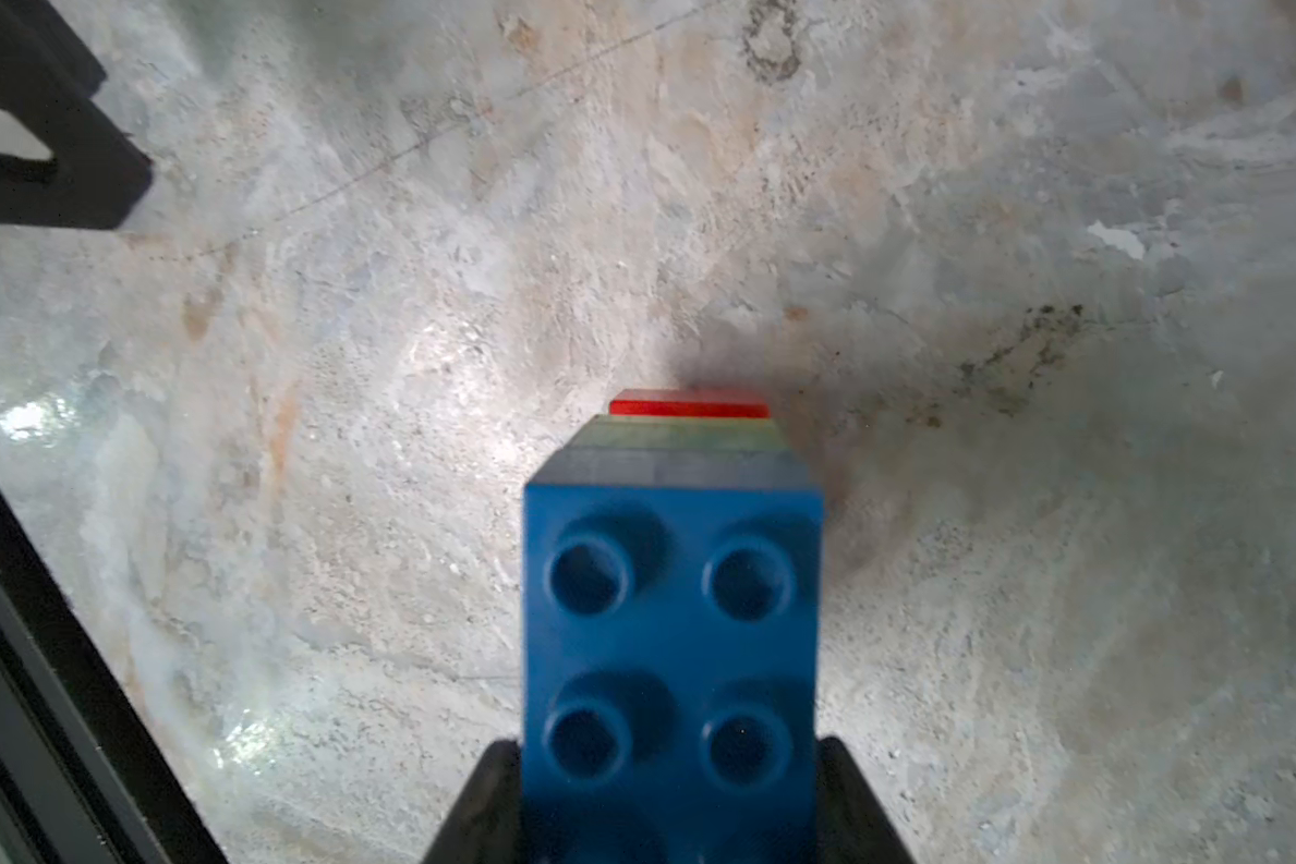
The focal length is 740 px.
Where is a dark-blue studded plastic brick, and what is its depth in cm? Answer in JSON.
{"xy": [673, 515], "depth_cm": 7.8}
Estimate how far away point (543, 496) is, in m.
0.079
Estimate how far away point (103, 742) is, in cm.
22.2
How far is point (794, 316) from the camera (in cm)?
16.2
